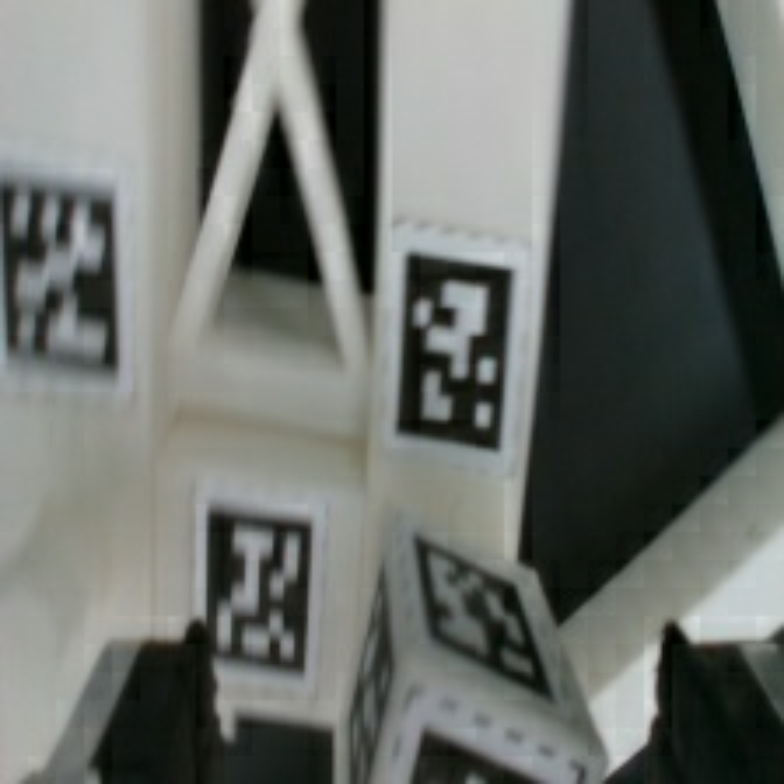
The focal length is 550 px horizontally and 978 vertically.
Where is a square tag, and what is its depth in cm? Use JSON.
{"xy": [460, 313], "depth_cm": 10.1}
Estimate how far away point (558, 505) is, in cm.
21.6
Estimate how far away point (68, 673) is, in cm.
10.9
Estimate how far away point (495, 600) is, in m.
0.093
